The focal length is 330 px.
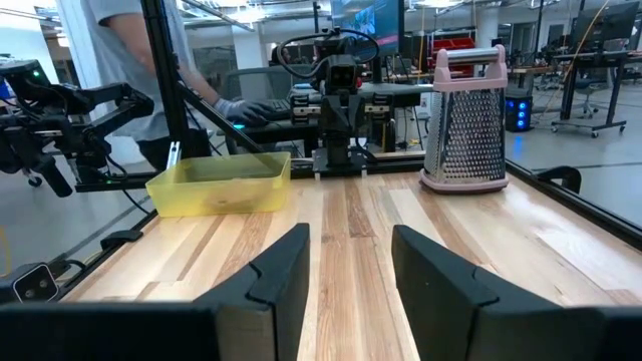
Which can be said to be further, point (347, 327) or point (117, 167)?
point (117, 167)

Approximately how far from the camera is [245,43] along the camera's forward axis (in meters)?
4.441

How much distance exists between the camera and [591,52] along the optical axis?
13.234 ft

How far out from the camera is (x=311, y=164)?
818mm

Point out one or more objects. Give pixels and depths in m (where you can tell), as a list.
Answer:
- wooden table (567, 256): 0.408 m
- person (100, 59)
- metal grater (463, 125): 0.579 m
- yellow bin (219, 186): 0.586 m

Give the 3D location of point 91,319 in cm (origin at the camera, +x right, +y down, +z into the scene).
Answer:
(-2.5, 1.5, 3.5)

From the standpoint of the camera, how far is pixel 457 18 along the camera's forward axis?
14.493 feet

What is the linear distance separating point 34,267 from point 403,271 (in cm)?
45.9

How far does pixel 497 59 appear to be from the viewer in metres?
0.565

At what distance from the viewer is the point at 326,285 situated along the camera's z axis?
0.391 metres

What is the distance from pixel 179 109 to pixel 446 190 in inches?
23.08

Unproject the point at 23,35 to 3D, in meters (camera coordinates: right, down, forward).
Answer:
(-3.344, -1.640, 3.627)

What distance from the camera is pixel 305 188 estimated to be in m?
0.702

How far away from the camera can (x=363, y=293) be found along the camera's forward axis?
37.1 centimetres

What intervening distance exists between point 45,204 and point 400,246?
417.0cm

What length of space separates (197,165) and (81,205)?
316.9 cm

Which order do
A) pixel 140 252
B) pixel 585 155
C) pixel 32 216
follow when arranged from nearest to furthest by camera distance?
1. pixel 140 252
2. pixel 32 216
3. pixel 585 155

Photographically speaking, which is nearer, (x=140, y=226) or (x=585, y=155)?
(x=140, y=226)
